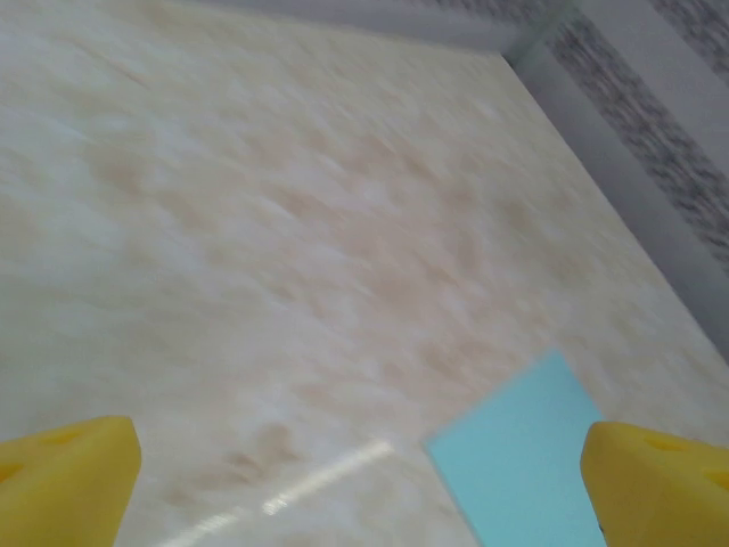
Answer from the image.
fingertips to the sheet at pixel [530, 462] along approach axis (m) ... 0.18
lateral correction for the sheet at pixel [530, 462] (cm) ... right: 13
